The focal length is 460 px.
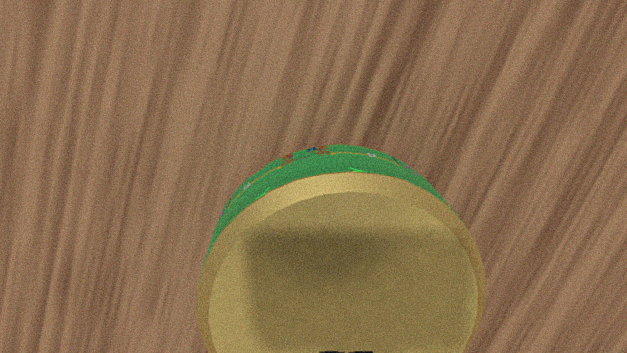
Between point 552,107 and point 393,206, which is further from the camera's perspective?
point 552,107

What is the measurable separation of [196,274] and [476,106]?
0.365ft

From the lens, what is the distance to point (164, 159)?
0.147m

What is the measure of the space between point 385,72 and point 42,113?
0.348 ft

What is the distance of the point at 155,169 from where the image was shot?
148mm

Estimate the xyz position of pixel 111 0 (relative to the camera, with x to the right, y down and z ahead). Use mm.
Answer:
(-58, -50, 130)

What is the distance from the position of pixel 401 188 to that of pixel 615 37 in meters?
0.089

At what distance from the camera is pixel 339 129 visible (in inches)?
5.81

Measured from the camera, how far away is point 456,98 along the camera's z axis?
0.147 m

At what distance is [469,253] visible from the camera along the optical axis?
0.415ft

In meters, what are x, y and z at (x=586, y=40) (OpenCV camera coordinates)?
(0.085, -0.043, 0.143)

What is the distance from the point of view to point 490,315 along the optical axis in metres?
0.176

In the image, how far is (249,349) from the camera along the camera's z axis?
13.2cm

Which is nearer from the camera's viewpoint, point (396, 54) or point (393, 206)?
point (393, 206)

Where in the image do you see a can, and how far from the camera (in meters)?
(339, 261), 0.124 meters

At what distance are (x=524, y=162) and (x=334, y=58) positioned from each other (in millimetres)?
74

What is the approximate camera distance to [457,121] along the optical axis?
14.9 centimetres

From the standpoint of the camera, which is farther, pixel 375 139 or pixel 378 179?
pixel 375 139
